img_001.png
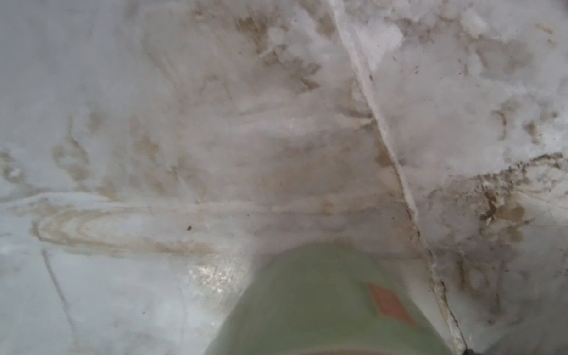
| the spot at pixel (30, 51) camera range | 5.4 inches |
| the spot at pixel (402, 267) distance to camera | 4.9 inches |
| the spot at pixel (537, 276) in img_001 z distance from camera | 4.6 inches |
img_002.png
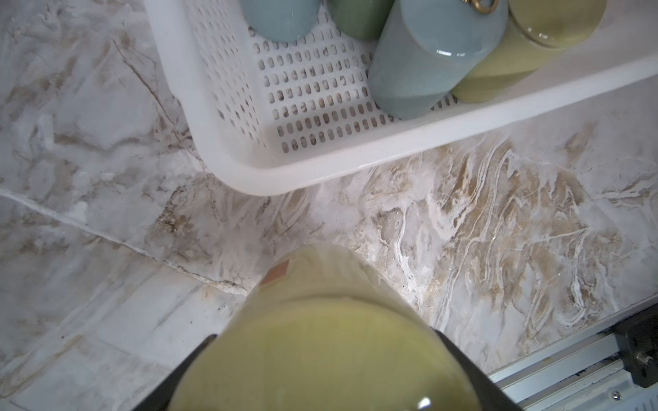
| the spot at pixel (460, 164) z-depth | 9.9 inches |
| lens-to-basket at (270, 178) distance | 4.8 inches |
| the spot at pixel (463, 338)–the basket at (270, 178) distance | 10.2 inches |
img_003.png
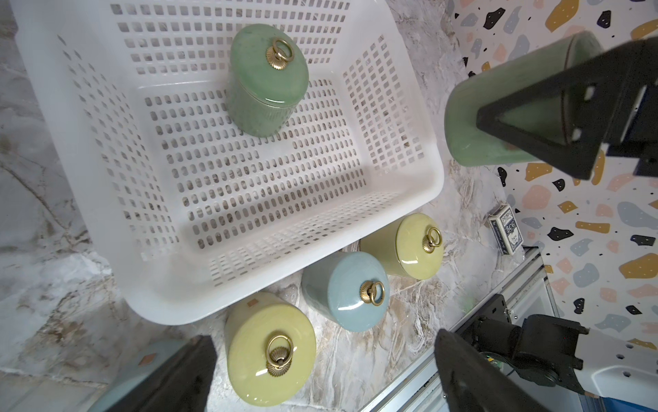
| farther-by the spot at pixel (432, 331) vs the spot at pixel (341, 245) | 6.9 inches |
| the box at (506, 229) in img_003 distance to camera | 19.7 inches |
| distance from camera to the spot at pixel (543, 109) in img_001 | 4.4 inches |
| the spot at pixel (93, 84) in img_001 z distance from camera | 5.3 inches |
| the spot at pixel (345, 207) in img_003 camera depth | 12.8 inches |
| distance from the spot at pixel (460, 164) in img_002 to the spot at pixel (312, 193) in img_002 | 6.5 inches |
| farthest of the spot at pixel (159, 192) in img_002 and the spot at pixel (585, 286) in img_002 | the spot at pixel (585, 286) in img_002 |
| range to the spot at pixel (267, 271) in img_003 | 7.4 inches |
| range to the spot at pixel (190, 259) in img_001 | 5.3 inches |
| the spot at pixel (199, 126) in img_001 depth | 5.1 inches |
